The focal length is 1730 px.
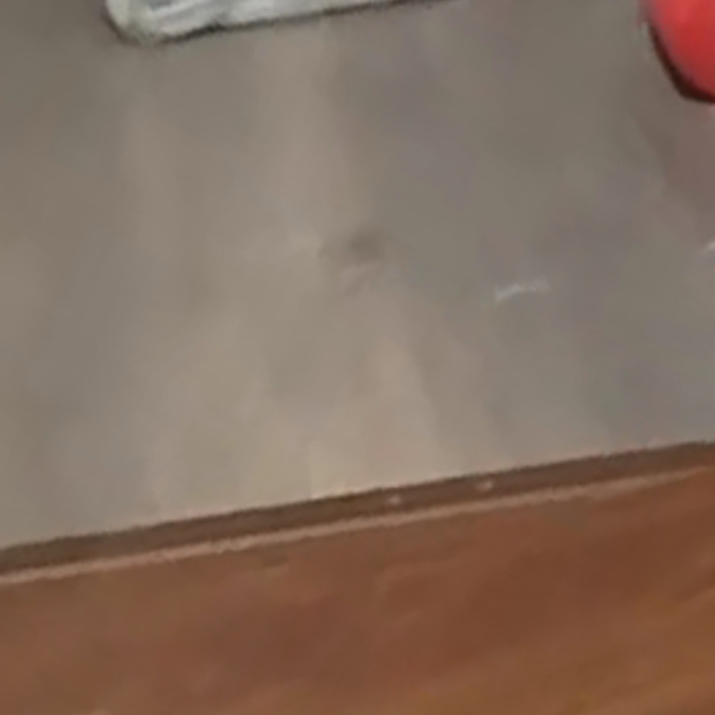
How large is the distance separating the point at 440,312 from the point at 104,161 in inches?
8.07

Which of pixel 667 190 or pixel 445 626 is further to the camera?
pixel 667 190

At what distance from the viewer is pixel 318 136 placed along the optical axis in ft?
2.758

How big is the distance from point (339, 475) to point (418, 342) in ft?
0.341

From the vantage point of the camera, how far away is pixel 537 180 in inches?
31.63

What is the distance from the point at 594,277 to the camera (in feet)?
2.412

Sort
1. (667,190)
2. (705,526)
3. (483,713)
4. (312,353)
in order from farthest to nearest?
(667,190)
(312,353)
(705,526)
(483,713)

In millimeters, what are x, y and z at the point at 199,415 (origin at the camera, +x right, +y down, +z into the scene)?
(-61, 23, 670)

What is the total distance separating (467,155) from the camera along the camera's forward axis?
2.685 feet

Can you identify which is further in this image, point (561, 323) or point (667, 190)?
point (667, 190)

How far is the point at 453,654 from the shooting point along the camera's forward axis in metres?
0.495

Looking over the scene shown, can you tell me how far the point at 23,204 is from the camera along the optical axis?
0.823 m

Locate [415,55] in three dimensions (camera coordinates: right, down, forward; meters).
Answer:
(0.031, -0.158, 0.909)

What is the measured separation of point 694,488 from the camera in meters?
0.550

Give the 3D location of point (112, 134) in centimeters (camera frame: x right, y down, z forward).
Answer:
(-12.1, -11.0, 86.2)

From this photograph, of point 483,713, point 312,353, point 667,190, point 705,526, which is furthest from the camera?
point 667,190

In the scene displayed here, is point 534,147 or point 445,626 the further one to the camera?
point 534,147

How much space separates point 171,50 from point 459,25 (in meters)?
0.153

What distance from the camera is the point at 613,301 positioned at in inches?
28.21

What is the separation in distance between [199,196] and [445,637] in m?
0.362

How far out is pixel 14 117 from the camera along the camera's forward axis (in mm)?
893

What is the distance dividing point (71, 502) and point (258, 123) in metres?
0.286

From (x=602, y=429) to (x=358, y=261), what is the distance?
175mm
